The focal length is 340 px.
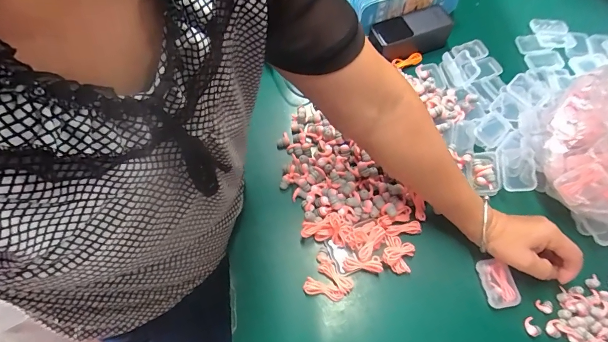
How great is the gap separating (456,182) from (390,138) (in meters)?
0.100

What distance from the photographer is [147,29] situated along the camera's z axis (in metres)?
0.216

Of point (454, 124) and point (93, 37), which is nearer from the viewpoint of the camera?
point (93, 37)

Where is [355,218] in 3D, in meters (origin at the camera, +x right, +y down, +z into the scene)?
(0.068, 0.063, 0.448)

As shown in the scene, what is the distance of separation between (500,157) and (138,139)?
0.457m

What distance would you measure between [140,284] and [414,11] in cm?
57.5

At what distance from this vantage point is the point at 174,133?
0.252 meters

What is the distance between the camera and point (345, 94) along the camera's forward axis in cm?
33.0

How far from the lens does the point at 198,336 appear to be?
407 millimetres

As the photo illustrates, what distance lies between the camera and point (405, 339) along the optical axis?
426 millimetres

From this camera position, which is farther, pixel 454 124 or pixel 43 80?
pixel 454 124

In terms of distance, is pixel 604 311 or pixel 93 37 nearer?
pixel 93 37

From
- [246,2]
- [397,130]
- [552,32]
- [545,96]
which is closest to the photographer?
[246,2]

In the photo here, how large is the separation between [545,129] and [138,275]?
1.739 feet

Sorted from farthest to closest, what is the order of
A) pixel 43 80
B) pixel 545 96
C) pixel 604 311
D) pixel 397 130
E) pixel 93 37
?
pixel 545 96
pixel 604 311
pixel 397 130
pixel 93 37
pixel 43 80

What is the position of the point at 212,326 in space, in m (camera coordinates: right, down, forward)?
(-0.110, 0.188, 0.413)

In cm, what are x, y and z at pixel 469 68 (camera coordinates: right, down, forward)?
(27.5, -17.1, 57.0)

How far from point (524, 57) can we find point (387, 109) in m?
0.438

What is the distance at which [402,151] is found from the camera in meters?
0.371

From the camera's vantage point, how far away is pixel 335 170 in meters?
0.481

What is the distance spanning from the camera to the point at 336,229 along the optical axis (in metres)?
0.430

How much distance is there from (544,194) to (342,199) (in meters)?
0.292

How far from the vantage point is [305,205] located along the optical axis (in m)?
0.464
